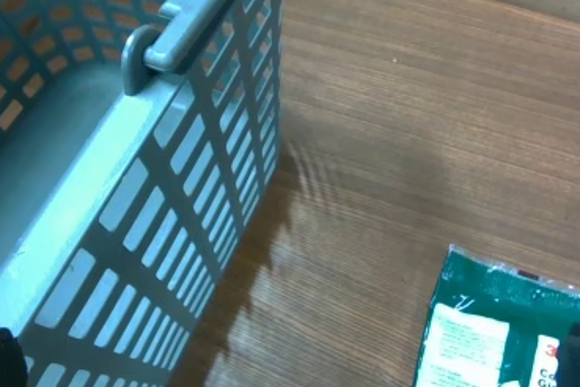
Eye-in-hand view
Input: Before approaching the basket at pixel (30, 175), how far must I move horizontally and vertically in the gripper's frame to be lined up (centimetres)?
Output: Left 21.5 centimetres, down 11.1 centimetres.
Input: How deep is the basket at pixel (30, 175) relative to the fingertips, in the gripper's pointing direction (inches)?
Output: 12.0 inches.
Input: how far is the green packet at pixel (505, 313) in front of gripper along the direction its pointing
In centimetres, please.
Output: 21.3 centimetres.
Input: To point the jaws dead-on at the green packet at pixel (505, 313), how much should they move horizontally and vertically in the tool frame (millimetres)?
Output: Right 153 millimetres, down 175 millimetres.
